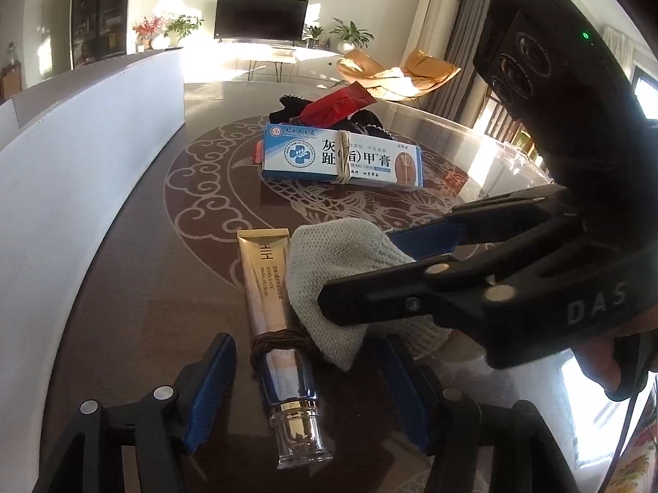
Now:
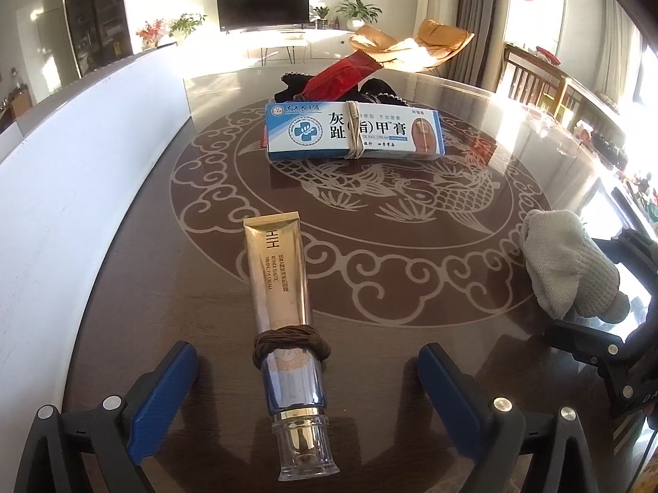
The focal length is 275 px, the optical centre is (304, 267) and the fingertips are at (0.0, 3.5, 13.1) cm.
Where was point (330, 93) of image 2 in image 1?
[324, 120]
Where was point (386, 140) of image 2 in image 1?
[371, 170]
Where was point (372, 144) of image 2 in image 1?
[358, 173]
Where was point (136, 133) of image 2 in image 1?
[137, 133]
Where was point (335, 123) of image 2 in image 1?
[327, 150]
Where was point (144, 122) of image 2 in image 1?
[145, 123]
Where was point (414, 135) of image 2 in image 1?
[397, 168]
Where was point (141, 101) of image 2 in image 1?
[145, 101]
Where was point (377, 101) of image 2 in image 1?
[365, 132]
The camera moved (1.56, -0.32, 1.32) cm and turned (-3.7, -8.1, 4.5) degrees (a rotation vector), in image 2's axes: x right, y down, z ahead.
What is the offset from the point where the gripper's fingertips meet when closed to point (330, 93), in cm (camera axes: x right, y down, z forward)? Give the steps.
In image 1: (324, 120)
Lens distortion: too large to triangulate
Estimated depth: about 18.4 cm
Right of the camera: about 2.0 cm
Down from the camera: about -13.7 cm
Offset = (right, down, depth) - fingertips = (2.0, -13.7, 18.4) - (0.0, 3.5, 13.1) = (2.0, -17.2, 5.3) cm
Between the fingers? no
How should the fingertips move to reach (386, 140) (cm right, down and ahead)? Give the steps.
In image 1: (371, 170)
Lens distortion: too large to triangulate
Estimated depth: about 18.0 cm
Right of the camera: about 6.0 cm
Down from the camera: about -9.4 cm
Offset = (right, down, depth) - fingertips = (6.0, -9.4, 18.0) - (0.0, 3.5, 13.1) = (6.0, -12.9, 4.9) cm
Between the fingers? no
